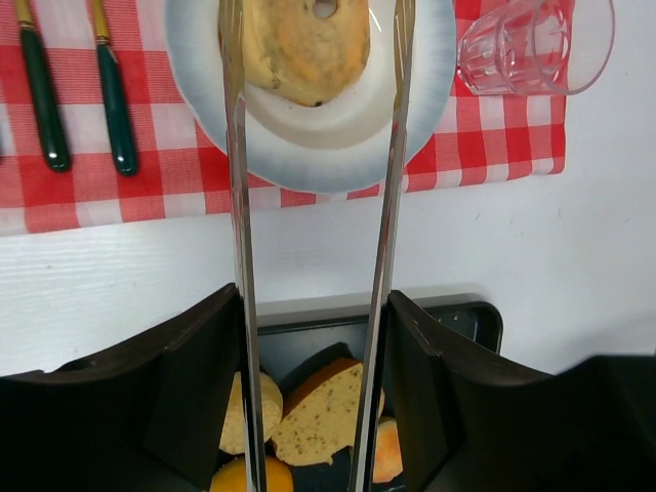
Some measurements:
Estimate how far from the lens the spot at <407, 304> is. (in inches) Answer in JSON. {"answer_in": 4.8}
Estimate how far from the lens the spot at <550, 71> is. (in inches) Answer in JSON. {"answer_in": 12.4}
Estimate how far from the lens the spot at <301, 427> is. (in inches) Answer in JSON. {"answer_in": 13.9}
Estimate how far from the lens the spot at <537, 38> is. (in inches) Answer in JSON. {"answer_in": 12.6}
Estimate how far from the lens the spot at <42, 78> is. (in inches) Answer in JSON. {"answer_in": 9.5}
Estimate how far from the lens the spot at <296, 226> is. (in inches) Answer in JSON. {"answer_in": 13.1}
